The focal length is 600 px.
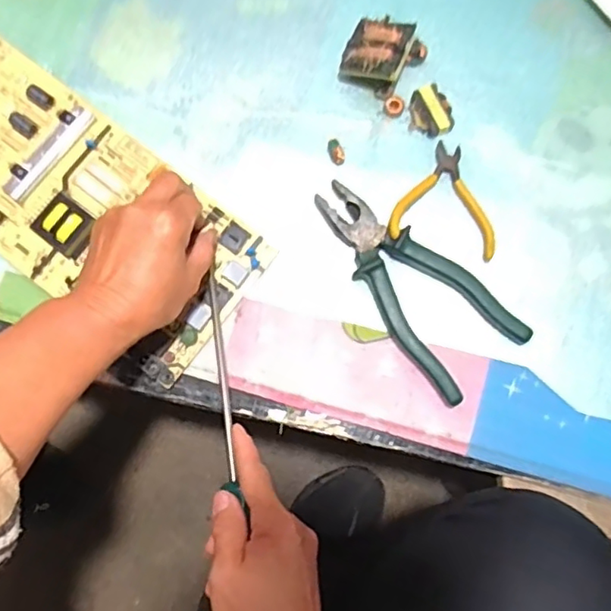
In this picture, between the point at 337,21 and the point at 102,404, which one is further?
the point at 102,404

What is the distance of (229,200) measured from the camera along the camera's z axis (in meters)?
0.503

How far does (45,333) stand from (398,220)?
27.1 cm

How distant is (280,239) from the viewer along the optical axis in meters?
0.498

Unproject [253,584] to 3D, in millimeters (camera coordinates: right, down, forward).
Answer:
(-30, 163, 350)

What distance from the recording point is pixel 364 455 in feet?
2.435

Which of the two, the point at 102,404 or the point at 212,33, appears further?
the point at 102,404

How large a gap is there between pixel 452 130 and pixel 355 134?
83mm

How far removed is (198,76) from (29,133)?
150mm

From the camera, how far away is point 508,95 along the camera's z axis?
517mm

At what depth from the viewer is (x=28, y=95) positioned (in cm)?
50.1

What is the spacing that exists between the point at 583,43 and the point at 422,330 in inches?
11.47

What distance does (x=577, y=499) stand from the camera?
0.469 metres

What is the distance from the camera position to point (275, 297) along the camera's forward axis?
1.599 ft

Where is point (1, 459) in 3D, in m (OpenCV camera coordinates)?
(-0.153, 0.077, 0.301)

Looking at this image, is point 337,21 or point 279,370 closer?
point 279,370

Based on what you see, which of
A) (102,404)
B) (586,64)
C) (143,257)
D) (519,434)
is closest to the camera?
(143,257)

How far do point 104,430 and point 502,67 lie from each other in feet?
1.962

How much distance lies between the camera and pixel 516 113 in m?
0.513

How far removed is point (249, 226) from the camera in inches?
19.62

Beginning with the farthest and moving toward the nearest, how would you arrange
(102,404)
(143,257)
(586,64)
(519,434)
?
(102,404), (586,64), (519,434), (143,257)

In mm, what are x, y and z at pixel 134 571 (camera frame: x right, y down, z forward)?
(-207, 322, 724)

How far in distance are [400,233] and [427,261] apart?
31mm
